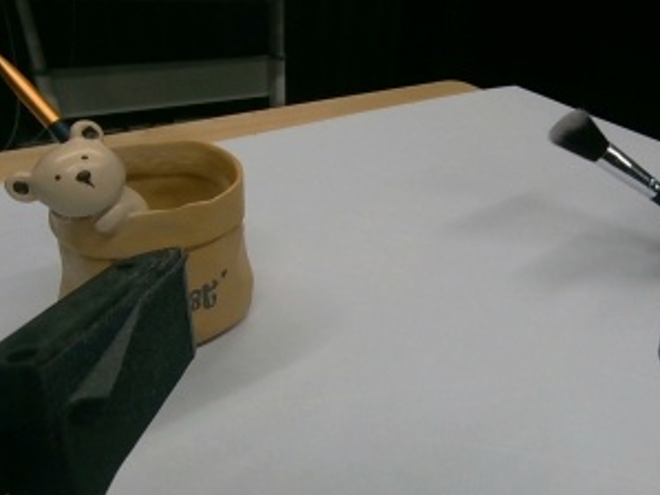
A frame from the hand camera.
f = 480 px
Question: Is the surface at (528, 474) further away from the camera than the surface at (634, 367)?
Answer: Nope.

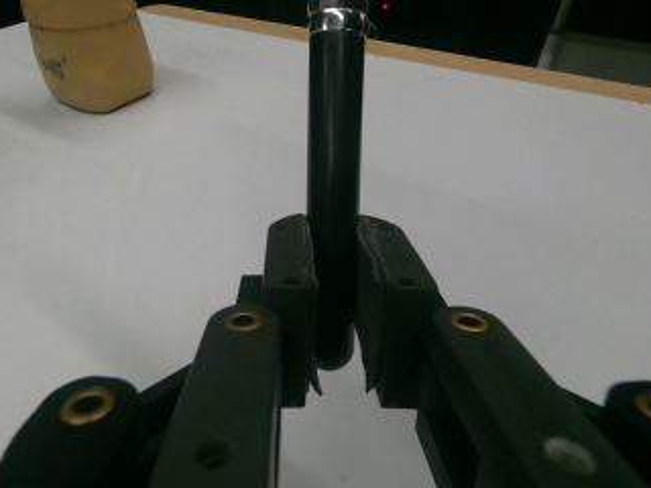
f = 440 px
Question: Is the surface at (5, 173) further away from the camera than the surface at (505, 127)?
Answer: Nope.

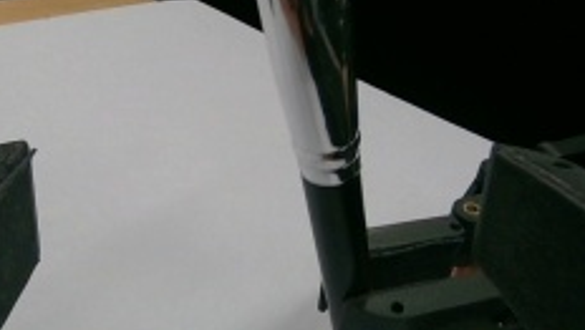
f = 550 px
Question: Is the surface at (255, 195) further away from the camera than the surface at (283, 41)?
Answer: Yep.

